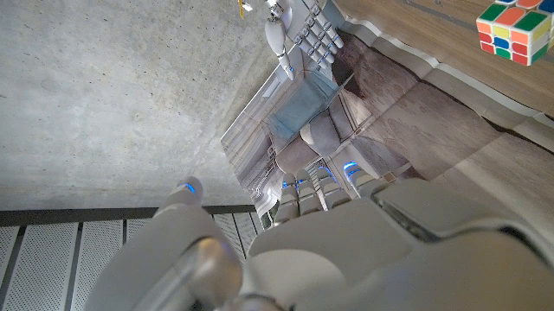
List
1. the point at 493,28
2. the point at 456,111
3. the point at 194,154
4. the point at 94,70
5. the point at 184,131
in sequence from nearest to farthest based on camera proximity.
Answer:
the point at 493,28, the point at 456,111, the point at 94,70, the point at 184,131, the point at 194,154

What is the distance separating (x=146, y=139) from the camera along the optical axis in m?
1.008

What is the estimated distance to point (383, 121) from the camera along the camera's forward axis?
0.577m

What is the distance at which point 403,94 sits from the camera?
56.1 cm

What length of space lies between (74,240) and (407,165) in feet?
5.079

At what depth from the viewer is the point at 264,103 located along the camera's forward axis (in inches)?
39.14

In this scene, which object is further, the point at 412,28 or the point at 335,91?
the point at 335,91

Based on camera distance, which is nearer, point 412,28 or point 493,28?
point 493,28

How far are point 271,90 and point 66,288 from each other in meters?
1.300

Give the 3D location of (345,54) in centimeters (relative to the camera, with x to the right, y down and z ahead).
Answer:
(26.3, -39.4, 74.3)

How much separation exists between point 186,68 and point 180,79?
0.053 m

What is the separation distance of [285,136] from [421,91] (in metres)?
0.515

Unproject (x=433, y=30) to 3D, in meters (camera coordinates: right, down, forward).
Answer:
(0.348, -0.278, 0.429)

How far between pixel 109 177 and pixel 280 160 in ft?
3.200

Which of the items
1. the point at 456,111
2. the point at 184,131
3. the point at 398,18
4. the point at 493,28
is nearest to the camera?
the point at 493,28

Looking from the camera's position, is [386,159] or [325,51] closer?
[325,51]

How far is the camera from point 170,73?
837mm

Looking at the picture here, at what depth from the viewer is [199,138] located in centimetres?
114.1

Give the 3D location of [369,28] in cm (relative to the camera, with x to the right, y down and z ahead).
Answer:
(32.8, -45.4, 68.9)

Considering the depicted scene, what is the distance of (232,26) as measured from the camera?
80.8 centimetres

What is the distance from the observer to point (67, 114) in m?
0.779

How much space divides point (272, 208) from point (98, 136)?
0.869 meters

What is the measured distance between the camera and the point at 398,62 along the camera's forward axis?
0.586m
